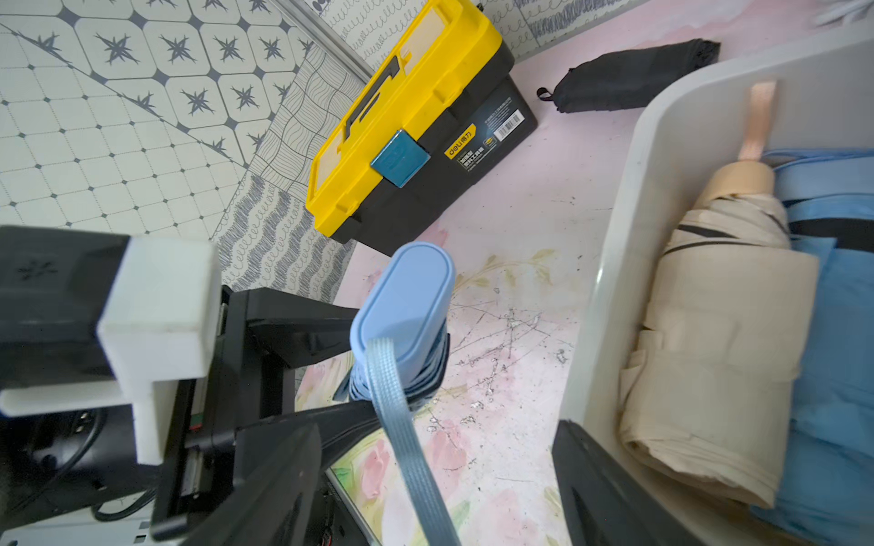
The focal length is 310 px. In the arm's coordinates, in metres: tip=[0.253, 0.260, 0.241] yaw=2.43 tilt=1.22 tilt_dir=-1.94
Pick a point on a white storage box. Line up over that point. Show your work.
White storage box: at (687, 139)
Where the gripper would land: (636, 478)
Error right in the picture: about 0.110 m
Error up in the picture: about 0.151 m
Picture right, in the arm's axes = (cos(yaw), sin(yaw)) = (cos(2.43), sin(2.43)) = (-0.757, 0.653)
Picture up, in the arm's axes = (-sin(yaw), cos(yaw)) = (-0.653, -0.757)
Move = error right * picture right + error up * picture up = 0.110 * (-0.757, 0.653) + 0.151 * (-0.653, -0.757) = (-0.182, -0.042) m
Goal = tip + move = (0.253, 0.260) + (-0.182, -0.042) = (0.071, 0.218) m
Length of the move = sqrt((-0.182)^2 + (-0.042)^2) = 0.187 m
Lined up before the move (within 0.02 m)? 0.187 >= 0.02, so no
